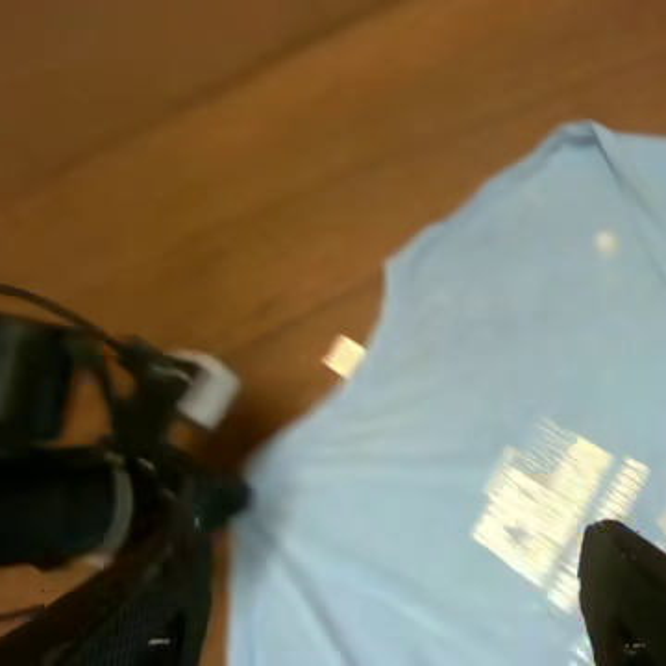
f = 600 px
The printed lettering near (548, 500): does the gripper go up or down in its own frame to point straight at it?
It's down in the gripper's frame.

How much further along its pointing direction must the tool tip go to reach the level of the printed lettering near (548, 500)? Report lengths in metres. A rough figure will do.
0.23 metres from the fingertips.

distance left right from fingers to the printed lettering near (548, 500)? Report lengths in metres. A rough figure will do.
Probably 0.10 metres to the right.

